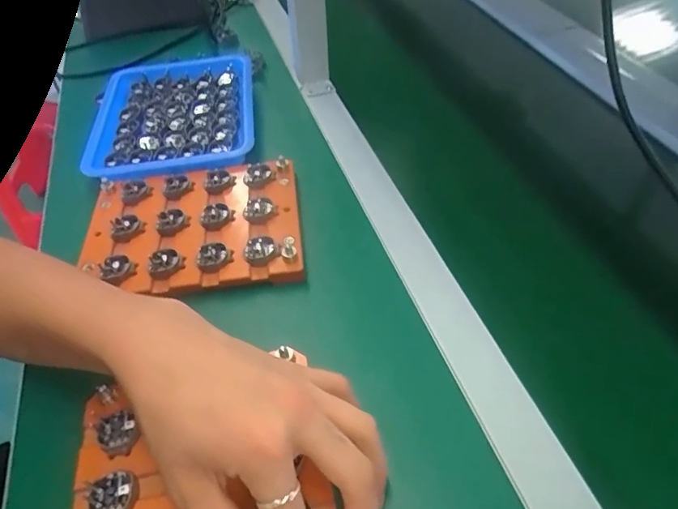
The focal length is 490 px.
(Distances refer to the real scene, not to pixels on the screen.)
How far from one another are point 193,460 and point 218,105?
0.447 m

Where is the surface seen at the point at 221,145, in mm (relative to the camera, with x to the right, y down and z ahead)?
(-125, -116, 525)

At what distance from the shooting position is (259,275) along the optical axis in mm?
401

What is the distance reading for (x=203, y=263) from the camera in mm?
407

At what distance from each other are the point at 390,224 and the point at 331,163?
0.100 metres

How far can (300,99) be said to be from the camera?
2.029 feet

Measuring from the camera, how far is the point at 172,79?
61.5cm

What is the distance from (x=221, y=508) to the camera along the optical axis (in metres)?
0.233

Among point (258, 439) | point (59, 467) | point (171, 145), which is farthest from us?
point (171, 145)

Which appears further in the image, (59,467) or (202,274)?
(202,274)

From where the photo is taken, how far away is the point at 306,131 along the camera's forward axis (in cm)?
59.2

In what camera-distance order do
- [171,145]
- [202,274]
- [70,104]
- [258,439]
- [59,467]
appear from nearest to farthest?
[258,439]
[59,467]
[202,274]
[171,145]
[70,104]

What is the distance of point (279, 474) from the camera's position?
0.223 metres

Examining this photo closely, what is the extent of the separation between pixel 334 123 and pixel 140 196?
0.802 ft

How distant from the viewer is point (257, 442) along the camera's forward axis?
22.0 cm

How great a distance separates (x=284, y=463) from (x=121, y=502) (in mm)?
125

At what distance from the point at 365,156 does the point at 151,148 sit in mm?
233

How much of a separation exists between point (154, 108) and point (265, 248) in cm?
28.1

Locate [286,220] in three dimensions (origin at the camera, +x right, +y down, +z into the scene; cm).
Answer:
(-4.8, -3.1, 44.5)

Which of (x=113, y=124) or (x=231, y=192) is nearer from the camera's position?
(x=231, y=192)

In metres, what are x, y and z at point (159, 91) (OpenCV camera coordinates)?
(-0.221, -0.200, 0.605)

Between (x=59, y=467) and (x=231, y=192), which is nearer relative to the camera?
(x=59, y=467)

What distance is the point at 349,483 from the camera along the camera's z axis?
9.77 inches
